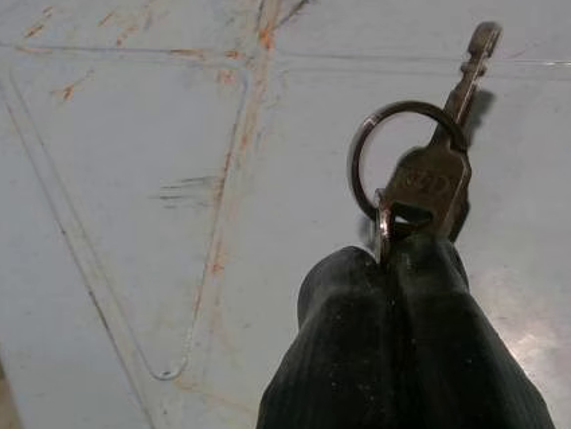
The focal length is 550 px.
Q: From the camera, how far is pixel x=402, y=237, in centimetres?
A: Approximately 10.9 cm.
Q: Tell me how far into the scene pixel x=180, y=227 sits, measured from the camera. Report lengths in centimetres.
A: I'd say 13.6 cm.
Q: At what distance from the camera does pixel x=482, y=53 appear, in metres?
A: Pixel x=482, y=53 sits about 0.133 m away.
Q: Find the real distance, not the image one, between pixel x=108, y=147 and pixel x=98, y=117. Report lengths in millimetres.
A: Looks like 13 mm.
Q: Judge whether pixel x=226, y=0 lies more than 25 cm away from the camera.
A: no
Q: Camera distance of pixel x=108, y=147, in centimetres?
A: About 15.7 cm from the camera.
